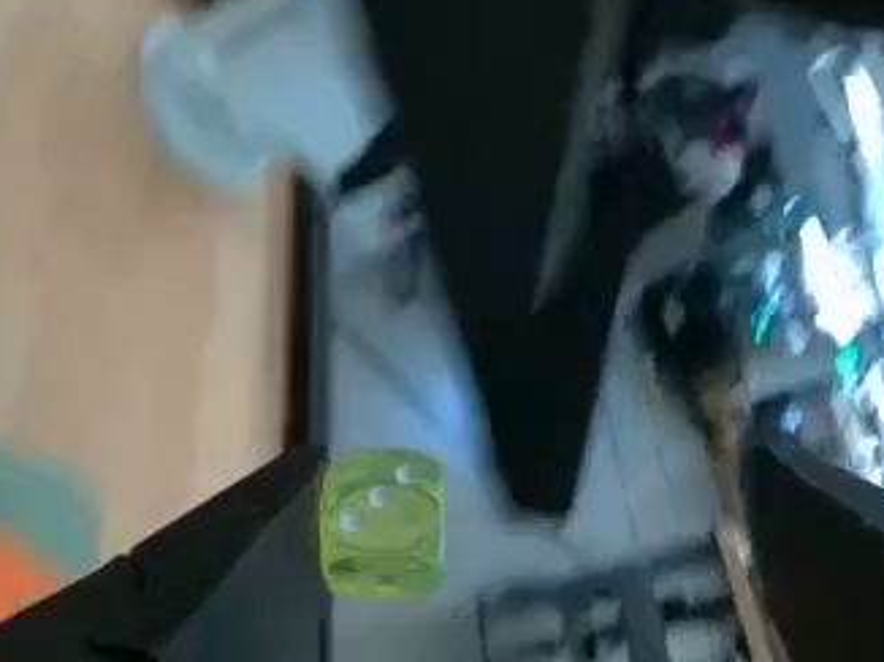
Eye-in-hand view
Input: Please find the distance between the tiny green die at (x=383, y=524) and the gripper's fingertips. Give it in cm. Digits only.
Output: 2.3
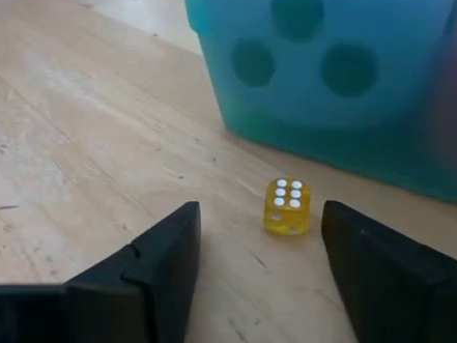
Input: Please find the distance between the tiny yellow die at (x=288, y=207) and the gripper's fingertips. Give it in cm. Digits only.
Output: 1.2
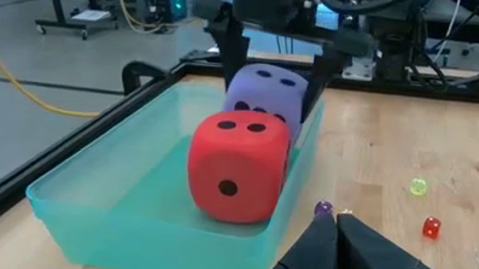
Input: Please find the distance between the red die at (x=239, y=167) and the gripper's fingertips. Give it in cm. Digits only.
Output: 20.7
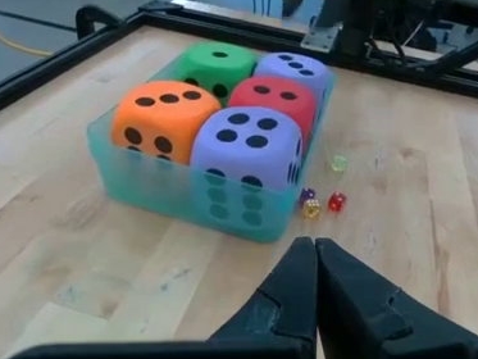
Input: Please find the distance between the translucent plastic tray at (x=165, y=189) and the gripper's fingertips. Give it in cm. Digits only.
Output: 25.9
